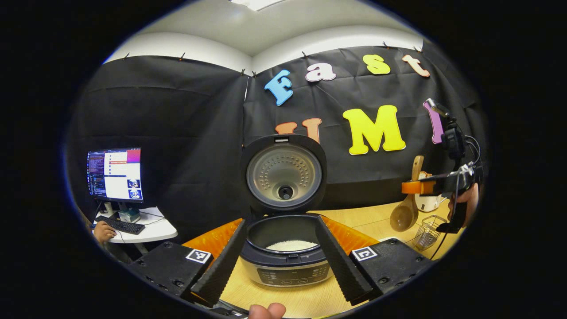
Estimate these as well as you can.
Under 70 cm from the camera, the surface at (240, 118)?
No.

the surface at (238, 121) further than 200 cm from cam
No.

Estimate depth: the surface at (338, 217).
61.8 cm.

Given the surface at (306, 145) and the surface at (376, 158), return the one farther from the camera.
The surface at (376, 158).

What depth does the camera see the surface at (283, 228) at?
37.1 cm.

